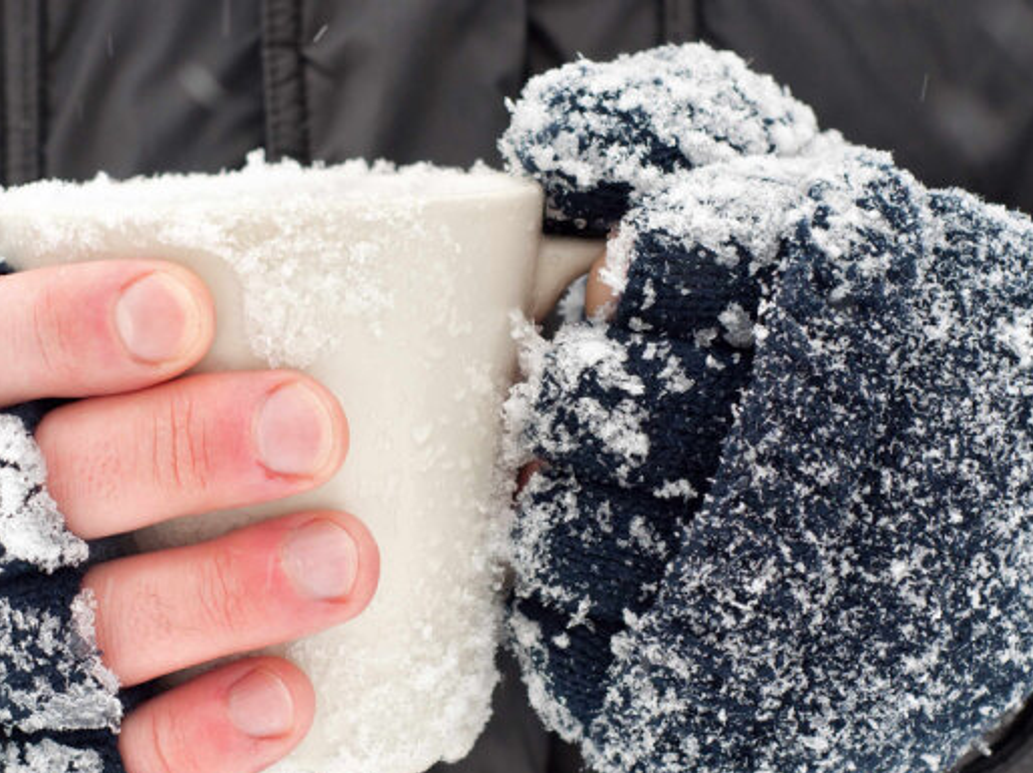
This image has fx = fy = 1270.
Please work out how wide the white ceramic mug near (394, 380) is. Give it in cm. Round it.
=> Roughly 9 centimeters
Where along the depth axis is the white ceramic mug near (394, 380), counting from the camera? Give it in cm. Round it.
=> Roughly 17 centimeters
